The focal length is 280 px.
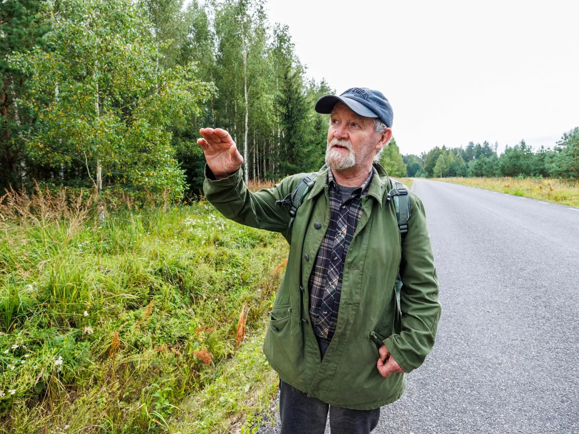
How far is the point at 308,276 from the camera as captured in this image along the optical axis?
1.40 meters

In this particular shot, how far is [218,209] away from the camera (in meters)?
1.58

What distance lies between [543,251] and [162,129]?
958 cm

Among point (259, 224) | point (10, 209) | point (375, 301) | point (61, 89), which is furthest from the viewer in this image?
point (61, 89)

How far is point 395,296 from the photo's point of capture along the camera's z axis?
1.46 m

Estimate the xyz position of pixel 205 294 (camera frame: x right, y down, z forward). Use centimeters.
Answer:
(-114, 105, 386)

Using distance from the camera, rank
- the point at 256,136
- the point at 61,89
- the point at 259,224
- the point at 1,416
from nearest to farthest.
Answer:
the point at 259,224
the point at 1,416
the point at 61,89
the point at 256,136

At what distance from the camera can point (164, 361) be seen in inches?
112

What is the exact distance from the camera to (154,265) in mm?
3928

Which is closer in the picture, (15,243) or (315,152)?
(15,243)

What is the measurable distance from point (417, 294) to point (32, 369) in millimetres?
3128

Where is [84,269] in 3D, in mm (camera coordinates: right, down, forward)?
(-2449, 626, 3401)

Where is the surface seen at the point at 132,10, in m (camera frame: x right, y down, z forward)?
(-3.80, -5.02, 6.91)

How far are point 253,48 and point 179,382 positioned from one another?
717 inches

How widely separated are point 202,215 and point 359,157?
223 inches

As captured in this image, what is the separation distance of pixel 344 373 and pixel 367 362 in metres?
0.12

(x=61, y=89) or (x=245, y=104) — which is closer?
(x=61, y=89)

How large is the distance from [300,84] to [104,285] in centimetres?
1445

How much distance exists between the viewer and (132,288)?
11.4ft

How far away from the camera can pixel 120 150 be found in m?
6.82

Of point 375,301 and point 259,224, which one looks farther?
point 259,224

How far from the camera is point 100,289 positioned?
10.6 feet

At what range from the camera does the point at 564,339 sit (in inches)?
120
